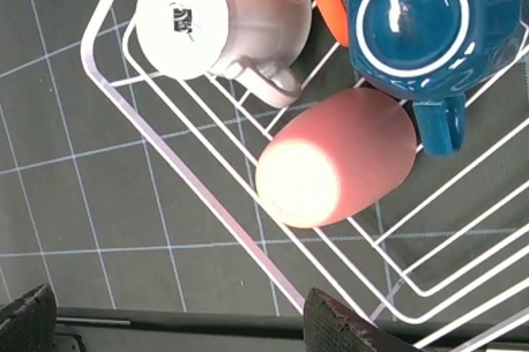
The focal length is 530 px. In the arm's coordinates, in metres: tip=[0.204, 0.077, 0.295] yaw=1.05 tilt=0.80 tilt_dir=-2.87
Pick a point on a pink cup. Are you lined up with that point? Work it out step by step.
Pink cup: pixel (343, 153)
Where the gripper would land if lowered straight down: (403, 156)
Error right in the picture ~ -0.017 m
Error up in the picture ~ 0.010 m
Picture right, in the arm's axes = (cos(yaw), sin(yaw)) = (cos(1.05), sin(1.05)) = (0.498, 0.867)
Picture up, in the arm's axes = (-sin(yaw), cos(yaw)) = (-0.867, 0.498)
Move = error right * picture right + error up * picture up = -0.017 * (0.498, 0.867) + 0.010 * (-0.867, 0.498) = (-0.017, -0.010) m
Goal = tip + move = (0.204, 0.077) + (-0.017, -0.010) = (0.187, 0.067) m
Distance to move = sqrt((-0.017)**2 + (-0.010)**2) = 0.01972 m
Lined up (within 0.02 m)? 0.01972 < 0.02, so yes
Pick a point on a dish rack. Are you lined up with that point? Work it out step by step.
Dish rack: pixel (451, 294)
Where the gripper would land if lowered straight down: (403, 156)
Error right in the picture ~ 0.033 m
Error up in the picture ~ -0.108 m
Picture right, in the arm's axes = (cos(yaw), sin(yaw)) = (cos(1.05), sin(1.05)) = (0.498, 0.867)
Picture up, in the arm's axes = (-sin(yaw), cos(yaw)) = (-0.867, 0.498)
Move = error right * picture right + error up * picture up = 0.033 * (0.498, 0.867) + (-0.108) * (-0.867, 0.498) = (0.110, -0.025) m
Goal = tip + move = (0.204, 0.077) + (0.110, -0.025) = (0.314, 0.052) m
Distance to move = sqrt(0.110**2 + (-0.025)**2) = 0.113 m
Lined up (within 0.02 m)? 0.113 >= 0.02, so no
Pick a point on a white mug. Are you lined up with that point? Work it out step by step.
White mug: pixel (232, 18)
Where the gripper would land if lowered straight down: (403, 156)
Error right in the picture ~ -0.093 m
Error up in the picture ~ 0.078 m
Picture right, in the arm's axes = (cos(yaw), sin(yaw)) = (cos(1.05), sin(1.05)) = (0.498, 0.867)
Picture up, in the arm's axes = (-sin(yaw), cos(yaw)) = (-0.867, 0.498)
Move = error right * picture right + error up * picture up = -0.093 * (0.498, 0.867) + 0.078 * (-0.867, 0.498) = (-0.114, -0.042) m
Goal = tip + move = (0.204, 0.077) + (-0.114, -0.042) = (0.090, 0.035) m
Distance to move = sqrt((-0.114)**2 + (-0.042)**2) = 0.121 m
Lined up (within 0.02 m)? 0.121 >= 0.02, so no
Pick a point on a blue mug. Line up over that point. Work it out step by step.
Blue mug: pixel (439, 16)
Where the gripper would land if lowered straight down: (403, 156)
Error right in the picture ~ 0.025 m
Error up in the picture ~ 0.077 m
Picture right, in the arm's axes = (cos(yaw), sin(yaw)) = (cos(1.05), sin(1.05)) = (0.498, 0.867)
Picture up, in the arm's axes = (-sin(yaw), cos(yaw)) = (-0.867, 0.498)
Move = error right * picture right + error up * picture up = 0.025 * (0.498, 0.867) + 0.077 * (-0.867, 0.498) = (-0.054, 0.060) m
Goal = tip + move = (0.204, 0.077) + (-0.054, 0.060) = (0.150, 0.137) m
Distance to move = sqrt((-0.054)**2 + 0.060**2) = 0.081 m
Already lined up (within 0.02 m)? 0.081 >= 0.02, so no
